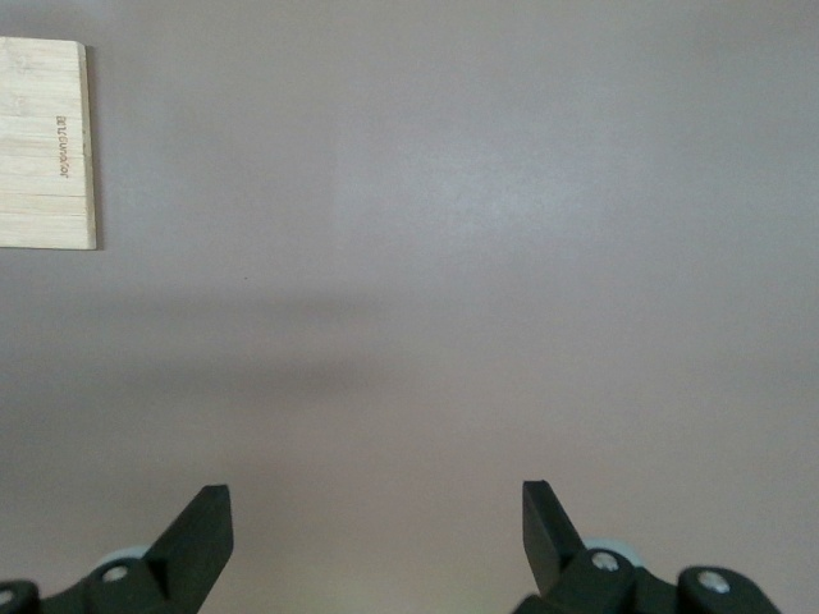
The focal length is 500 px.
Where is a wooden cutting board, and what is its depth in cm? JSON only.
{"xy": [46, 179], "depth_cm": 58.6}
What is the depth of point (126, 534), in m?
0.674
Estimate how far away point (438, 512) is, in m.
0.677
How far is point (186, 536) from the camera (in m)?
0.122
